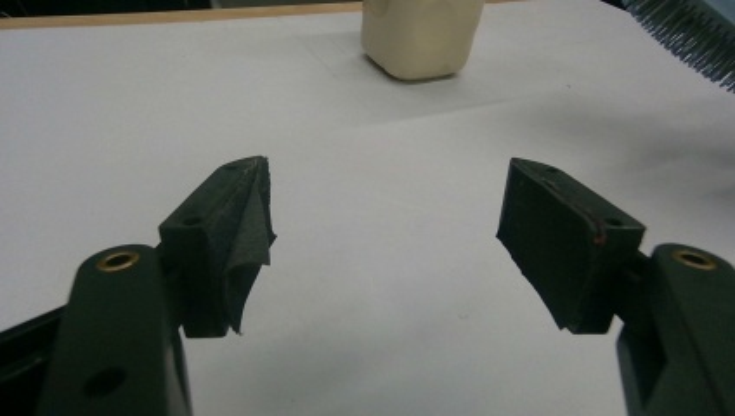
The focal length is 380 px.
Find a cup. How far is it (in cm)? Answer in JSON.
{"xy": [422, 35], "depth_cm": 29.0}
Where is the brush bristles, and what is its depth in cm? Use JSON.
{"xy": [689, 35], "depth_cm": 20.2}
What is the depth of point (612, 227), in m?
0.073
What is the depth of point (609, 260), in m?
0.075
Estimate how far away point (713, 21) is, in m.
0.196
